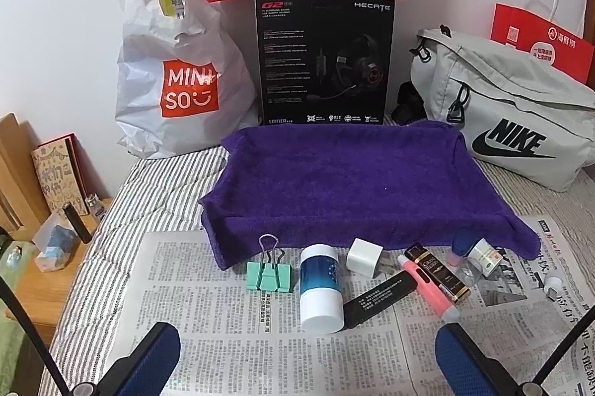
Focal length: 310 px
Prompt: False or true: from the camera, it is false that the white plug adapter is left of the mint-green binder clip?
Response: True.

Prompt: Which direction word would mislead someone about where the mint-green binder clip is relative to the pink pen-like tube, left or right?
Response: Right.

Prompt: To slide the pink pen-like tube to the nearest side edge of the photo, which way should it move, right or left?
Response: Right.

